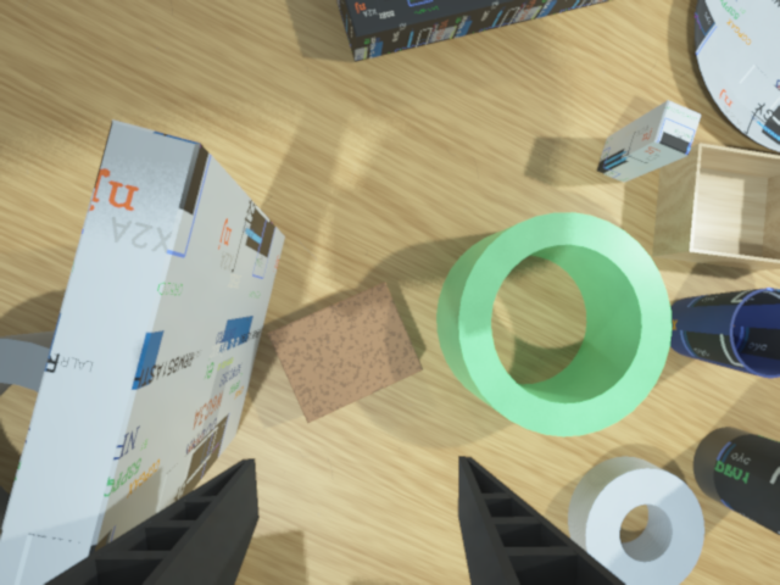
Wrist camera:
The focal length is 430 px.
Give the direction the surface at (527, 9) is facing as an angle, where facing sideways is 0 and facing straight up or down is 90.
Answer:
Approx. 0°
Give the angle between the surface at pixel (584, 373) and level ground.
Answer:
Approx. 90°
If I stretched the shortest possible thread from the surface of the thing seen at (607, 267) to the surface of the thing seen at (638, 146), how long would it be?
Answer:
Approx. 4.6 centimetres
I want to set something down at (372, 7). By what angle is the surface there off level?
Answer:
Approx. 0°
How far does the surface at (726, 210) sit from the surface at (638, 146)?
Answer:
Approx. 9.5 centimetres
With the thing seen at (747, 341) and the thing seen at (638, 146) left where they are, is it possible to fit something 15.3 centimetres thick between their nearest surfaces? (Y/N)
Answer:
N
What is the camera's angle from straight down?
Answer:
Approx. 6°
